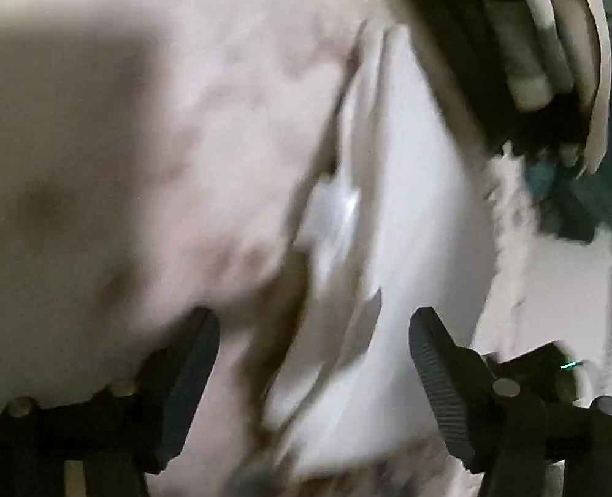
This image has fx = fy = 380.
I need to know: is the point at (570,34) nearer the camera than the point at (476,417) is? -> no
For this image, is the point at (45,372) less than 5 cm away from the camera? -> no
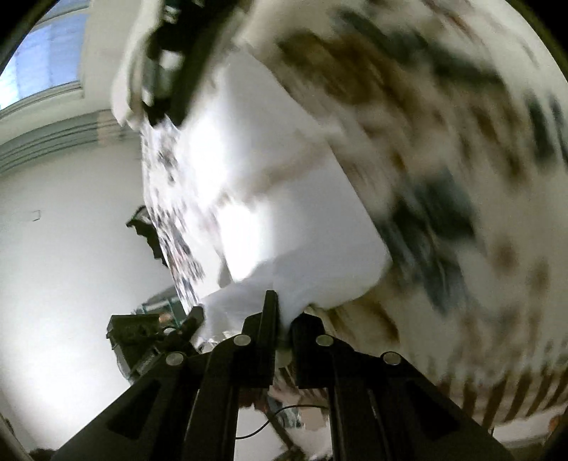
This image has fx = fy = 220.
I need to know: is the point at (420,218) nearer the camera than the point at (323,337) is? -> no
For this image, is the point at (399,311) less than 10 cm away from the camera? -> no
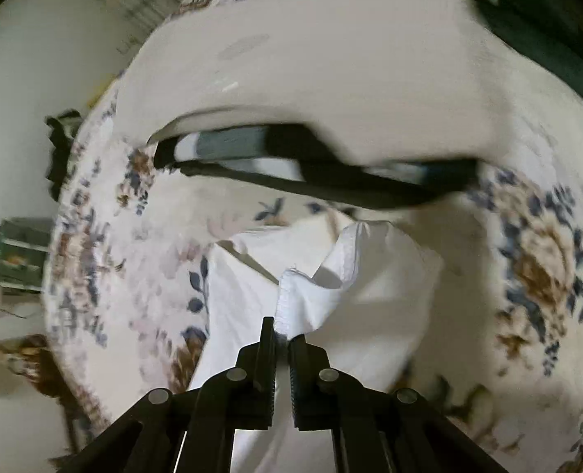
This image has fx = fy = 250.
I need to know: is the point at (98,266) nearer the camera than the point at (253,414) is? -> no
For this image, is the point at (155,262) less than 26 cm away from the camera? -> no
